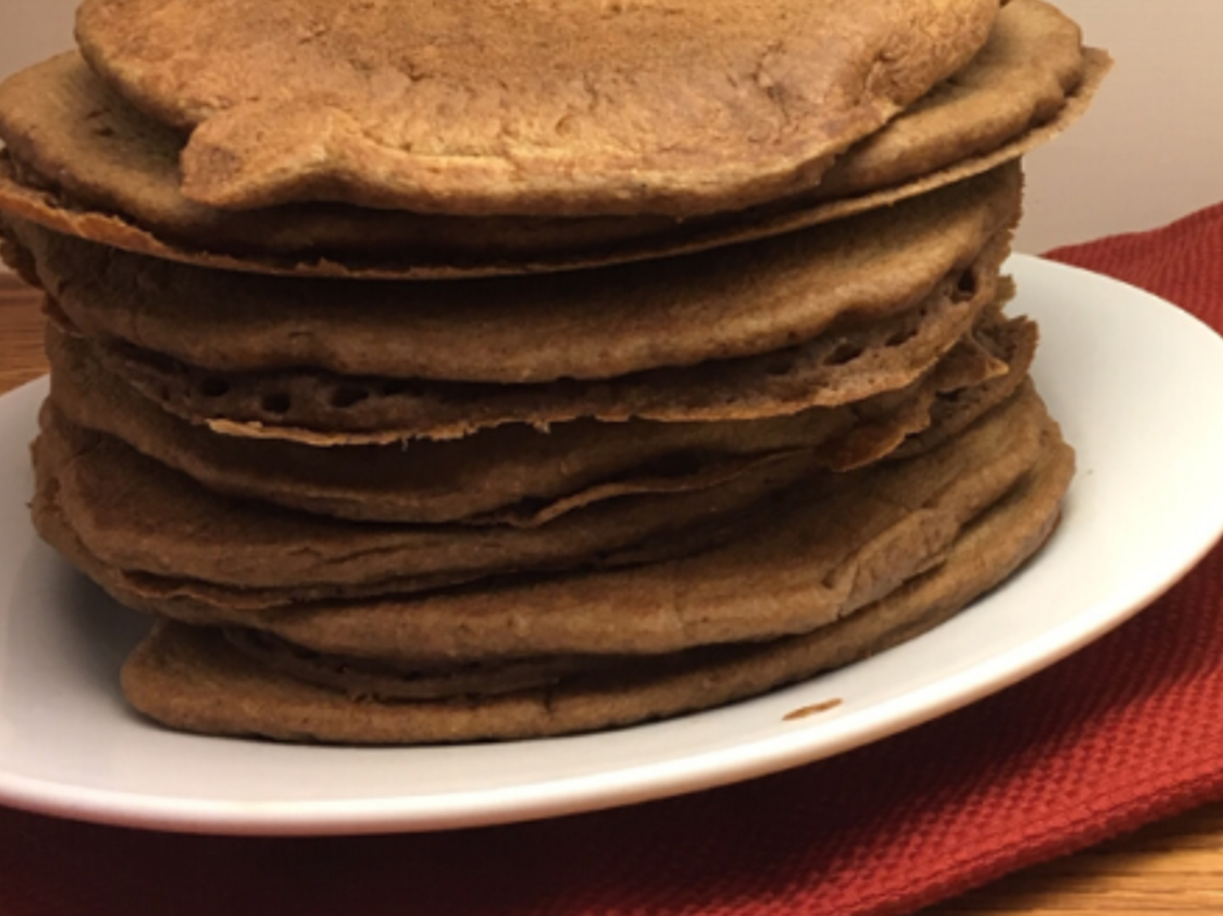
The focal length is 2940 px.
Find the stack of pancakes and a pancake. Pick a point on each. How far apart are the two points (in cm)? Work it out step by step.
Stack of pancakes: pixel (540, 305), depth: about 38.7 cm
Pancake: pixel (152, 216), depth: about 38.2 cm
Difference across the image: about 5.1 cm
Depth difference = 38.7 - 38.2 = 0.5 cm
Straight-line distance = sqrt(difference across the image^2 + depth difference^2) = sqrt(5.1^2 + 0.5^2) = 5.1 cm
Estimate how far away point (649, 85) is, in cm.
39.4
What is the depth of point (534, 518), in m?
0.39
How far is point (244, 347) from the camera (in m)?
0.38
